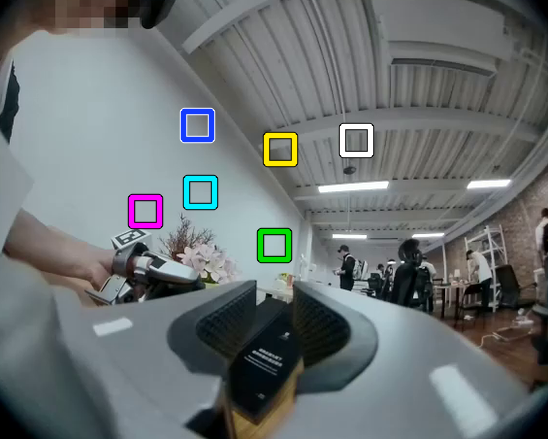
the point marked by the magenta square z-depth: 104 centimeters
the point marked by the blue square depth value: 138 centimeters
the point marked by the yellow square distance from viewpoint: 254 centimeters
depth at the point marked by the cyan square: 153 centimeters
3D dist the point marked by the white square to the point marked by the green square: 245 centimeters
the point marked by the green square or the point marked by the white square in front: The point marked by the white square
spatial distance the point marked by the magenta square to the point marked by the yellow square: 232 centimeters
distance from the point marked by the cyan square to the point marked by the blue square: 79 centimeters
